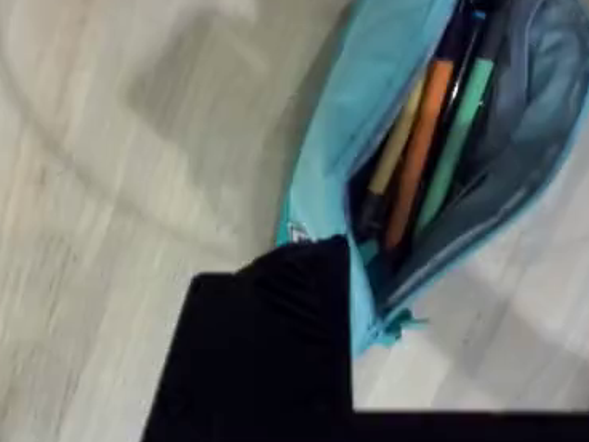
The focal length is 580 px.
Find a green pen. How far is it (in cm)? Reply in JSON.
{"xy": [482, 66], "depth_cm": 30.4}
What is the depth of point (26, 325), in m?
0.35
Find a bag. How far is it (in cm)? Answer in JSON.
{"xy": [551, 56], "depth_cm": 28.8}
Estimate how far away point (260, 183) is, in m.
0.34
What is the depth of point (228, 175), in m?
0.34
